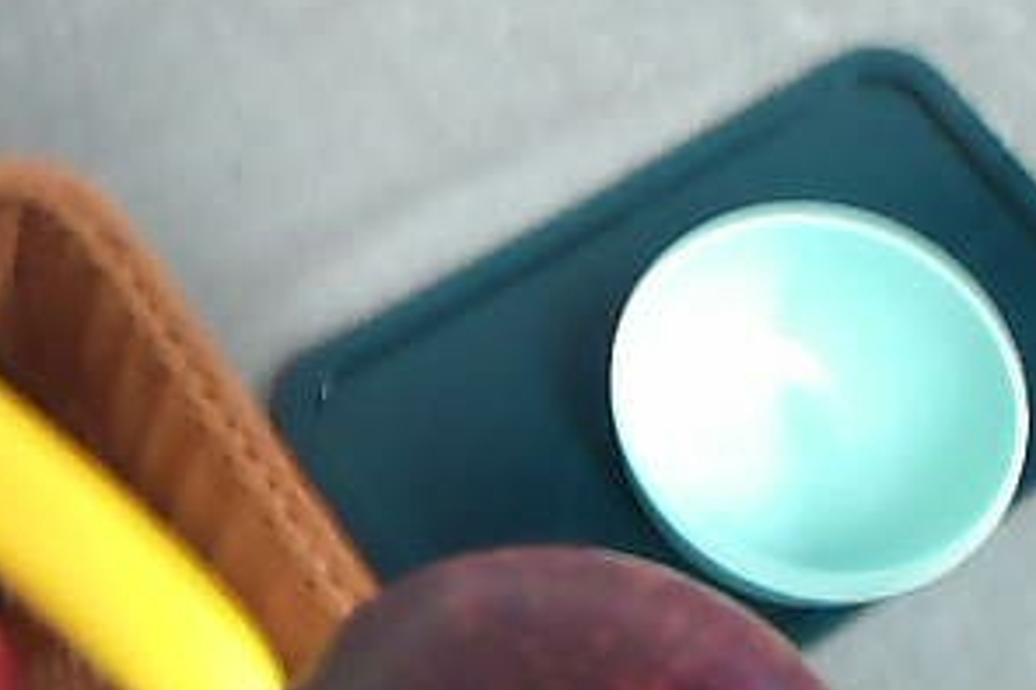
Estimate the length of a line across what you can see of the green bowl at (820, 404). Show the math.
Real size ~ 12.3 cm
Edges: (820, 201), (820, 607)
Apparent size = 607 - 201 = 406 px
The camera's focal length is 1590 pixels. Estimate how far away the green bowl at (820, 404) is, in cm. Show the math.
Distance = focal length * real size / apparent size = 1590 * 12.3 / 406 = 48.2 cm
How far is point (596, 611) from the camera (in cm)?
10.8
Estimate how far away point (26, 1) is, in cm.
54.4
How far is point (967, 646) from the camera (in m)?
0.493
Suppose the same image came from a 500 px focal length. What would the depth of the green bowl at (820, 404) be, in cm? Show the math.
Distance = focal length * real size / apparent size = 500 * 12.3 / 406 = 15.1 cm
